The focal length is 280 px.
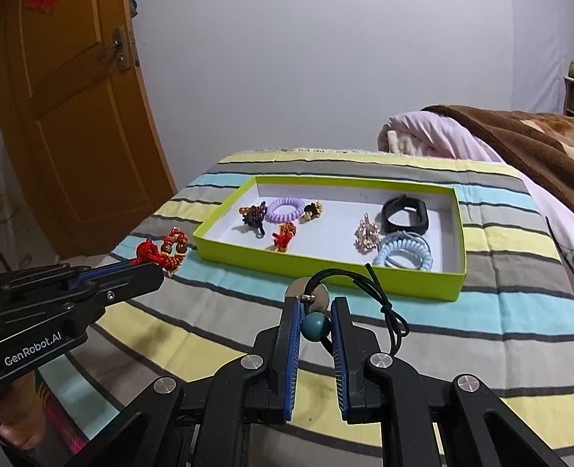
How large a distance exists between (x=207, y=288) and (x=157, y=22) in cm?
136.8

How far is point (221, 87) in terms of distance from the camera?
1209 millimetres

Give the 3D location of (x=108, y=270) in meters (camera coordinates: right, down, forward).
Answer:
(-0.107, 0.022, 0.145)

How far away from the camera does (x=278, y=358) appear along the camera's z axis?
8.1cm

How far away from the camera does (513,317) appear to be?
17.9cm

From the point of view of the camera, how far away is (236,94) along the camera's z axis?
1.23 meters

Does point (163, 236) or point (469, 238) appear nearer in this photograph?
point (469, 238)

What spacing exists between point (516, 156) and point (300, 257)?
1.907 feet

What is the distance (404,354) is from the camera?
0.19 meters

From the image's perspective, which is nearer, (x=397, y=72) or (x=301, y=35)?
(x=301, y=35)

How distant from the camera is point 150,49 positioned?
1045 millimetres

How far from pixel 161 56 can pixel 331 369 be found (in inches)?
57.05

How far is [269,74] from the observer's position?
1.19 meters

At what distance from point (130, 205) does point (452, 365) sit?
4.385ft

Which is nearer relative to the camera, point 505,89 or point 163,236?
point 163,236

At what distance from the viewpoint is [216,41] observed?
42.07 inches

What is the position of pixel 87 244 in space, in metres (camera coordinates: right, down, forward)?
(-1.145, 0.060, 1.335)

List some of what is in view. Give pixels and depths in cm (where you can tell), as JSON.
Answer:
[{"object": "red knotted cord bracelet", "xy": [163, 254]}, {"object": "orange door", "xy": [70, 110]}, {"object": "green tray", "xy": [232, 251], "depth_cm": 28.8}, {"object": "round metal disc", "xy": [319, 292], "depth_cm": 13.2}, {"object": "teal bead", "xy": [315, 327], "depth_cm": 11.2}]
